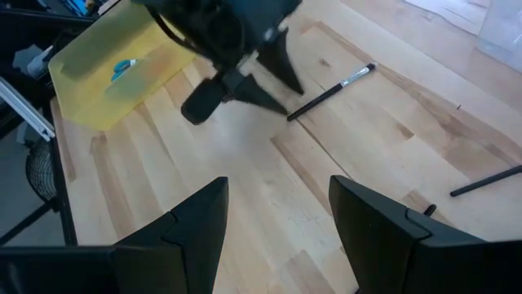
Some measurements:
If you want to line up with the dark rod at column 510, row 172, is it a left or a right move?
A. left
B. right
B
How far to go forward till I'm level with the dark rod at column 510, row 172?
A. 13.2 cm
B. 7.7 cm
A
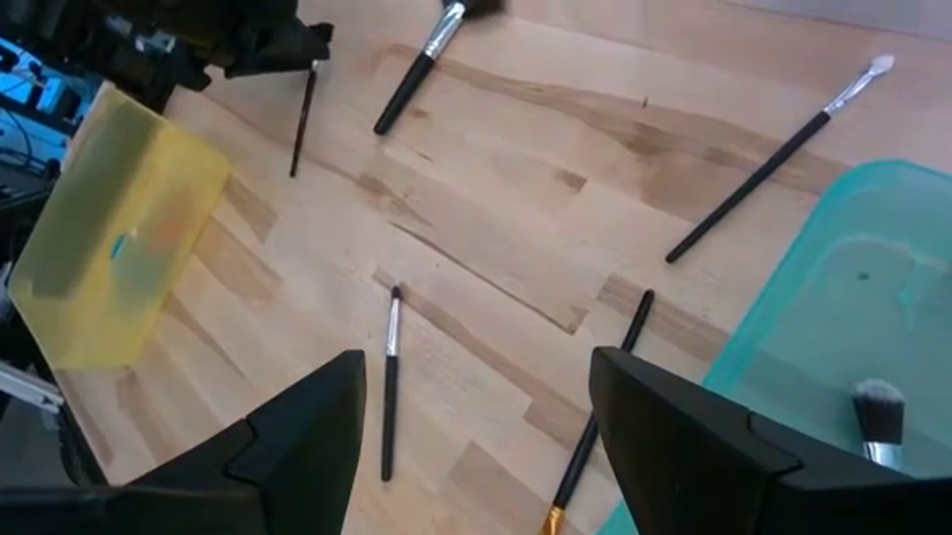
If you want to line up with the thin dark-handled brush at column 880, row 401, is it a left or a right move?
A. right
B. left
A
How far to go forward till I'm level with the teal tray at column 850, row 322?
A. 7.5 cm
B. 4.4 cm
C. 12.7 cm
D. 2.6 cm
C
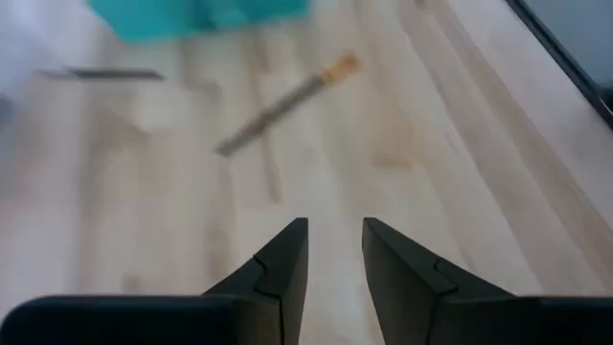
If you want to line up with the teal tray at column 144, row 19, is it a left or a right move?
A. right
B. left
B
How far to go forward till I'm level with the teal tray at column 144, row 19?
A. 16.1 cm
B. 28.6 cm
B
